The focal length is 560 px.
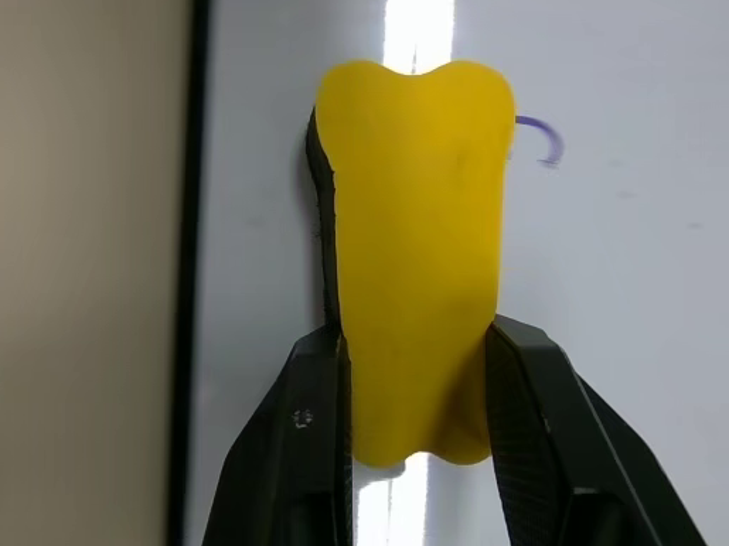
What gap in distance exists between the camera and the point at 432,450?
0.307 ft

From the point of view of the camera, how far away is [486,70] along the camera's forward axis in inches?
3.50

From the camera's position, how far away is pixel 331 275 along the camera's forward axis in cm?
9.6

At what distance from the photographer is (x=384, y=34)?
10.9 centimetres

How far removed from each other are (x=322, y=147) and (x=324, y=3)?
3.7 cm

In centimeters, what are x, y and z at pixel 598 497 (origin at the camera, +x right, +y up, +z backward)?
(2.6, -2.5, -6.1)

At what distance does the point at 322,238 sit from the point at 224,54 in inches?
1.51

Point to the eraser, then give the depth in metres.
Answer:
[412,248], 0.088 metres

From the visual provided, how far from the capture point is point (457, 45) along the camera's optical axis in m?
0.11

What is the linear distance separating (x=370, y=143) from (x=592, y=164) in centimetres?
5.5

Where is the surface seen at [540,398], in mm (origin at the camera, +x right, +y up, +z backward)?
(23, -16, -72)

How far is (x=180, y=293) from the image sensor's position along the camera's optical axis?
0.10 m

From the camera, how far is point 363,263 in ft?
0.29

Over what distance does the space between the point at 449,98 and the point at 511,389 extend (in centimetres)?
4.6

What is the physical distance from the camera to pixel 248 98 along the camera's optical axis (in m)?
0.10
